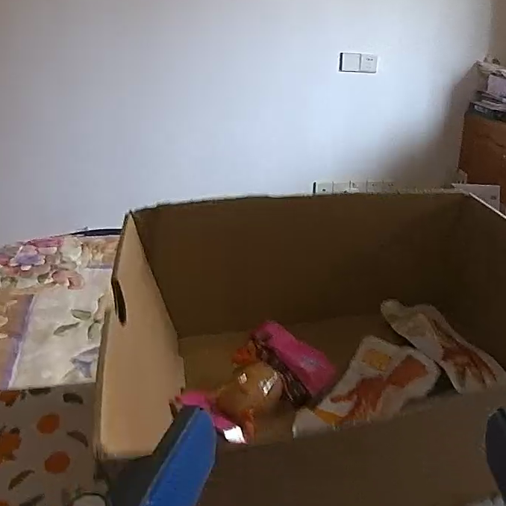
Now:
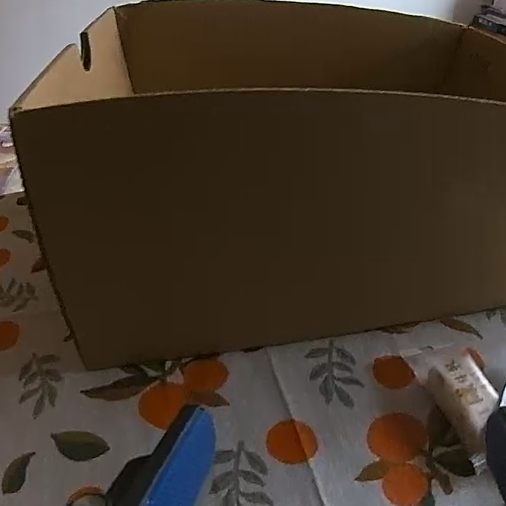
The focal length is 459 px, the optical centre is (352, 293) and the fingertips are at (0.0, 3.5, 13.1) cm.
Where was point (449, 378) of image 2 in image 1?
out of view
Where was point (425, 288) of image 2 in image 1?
[436, 481]
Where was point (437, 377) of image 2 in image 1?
out of view
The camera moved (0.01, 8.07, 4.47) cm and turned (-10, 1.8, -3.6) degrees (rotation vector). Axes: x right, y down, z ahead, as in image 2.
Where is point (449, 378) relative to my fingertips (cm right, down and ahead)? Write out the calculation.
Same point in image 1: out of view, so can't triangulate
Depth ≈ 19.5 cm
Right of the camera = (x - centre x) × depth / focal length = (449 - 352) × 19.5 / 459 = 4.1 cm
Down from the camera = (y - centre y) × depth / focal length = (378 - 293) × 19.5 / 459 = 3.6 cm
From the fingertips = (right, down, depth) - fingertips = (4.1, 3.6, 19.5) - (0.0, 3.5, 13.1) = (4.1, 0.1, 6.4) cm
Between the fingers? no
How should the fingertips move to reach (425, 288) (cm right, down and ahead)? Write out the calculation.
Same point in image 1: (436, 481)
Lens distortion: too large to triangulate
Depth ≈ 21.8 cm
Right of the camera = (x - centre x) × depth / focal length = (425 - 352) × 21.8 / 459 = 3.5 cm
Down from the camera = (y - centre y) × depth / focal length = (288 - 293) × 21.8 / 459 = -0.2 cm
From the fingertips = (right, down, depth) - fingertips = (3.5, -0.2, 21.8) - (0.0, 3.5, 13.1) = (3.5, -3.7, 8.7) cm
Between the fingers? no
